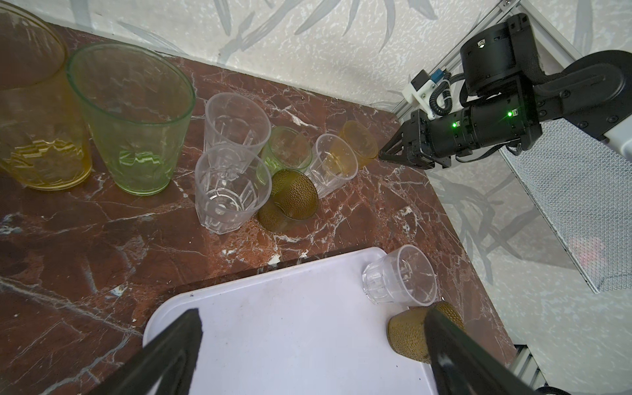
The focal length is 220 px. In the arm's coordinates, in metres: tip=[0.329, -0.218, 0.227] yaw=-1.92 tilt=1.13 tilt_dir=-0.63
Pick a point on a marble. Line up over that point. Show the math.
Marble: at (102, 251)
Spot straight below the gripper: (215, 344)
Error right in the image ≈ -0.132 m
Error up in the image ≈ 0.076 m
Image right, in the arm's axes = (cos(yaw), sin(yaw)) = (cos(-1.92), sin(-1.92)) = (-0.342, -0.940)
Image up, in the arm's axes = (-sin(yaw), cos(yaw)) = (0.940, -0.342)
Move = error right × image right + error up × image up = -0.132 × (-0.342, -0.940) + 0.076 × (0.940, -0.342) = (0.117, 0.098) m
New position = tip + move = (0.329, -0.218) + (0.117, 0.098) = (0.446, -0.120) m
Length of the move = √(0.117² + 0.098²) = 0.153 m
Lined up to begin with (within 0.02 m)? 0.153 ≥ 0.02, so no
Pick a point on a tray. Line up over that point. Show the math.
Tray: at (295, 327)
Spot straight below the gripper: (215, 344)
Error right in the image ≈ 0.097 m
Error up in the image ≈ 0.019 m
Image right, in the arm's axes = (cos(yaw), sin(yaw)) = (cos(-1.92), sin(-1.92)) = (-0.342, -0.940)
Image up, in the arm's axes = (-sin(yaw), cos(yaw)) = (0.940, -0.342)
Move = error right × image right + error up × image up = 0.097 × (-0.342, -0.940) + 0.019 × (0.940, -0.342) = (-0.015, -0.098) m
New position = tip + move = (0.329, -0.218) + (-0.015, -0.098) = (0.314, -0.316) m
Length of the move = √((-0.015)² + (-0.098)²) = 0.099 m
Lined up to begin with (within 0.02 m)? 0.099 ≥ 0.02, so no
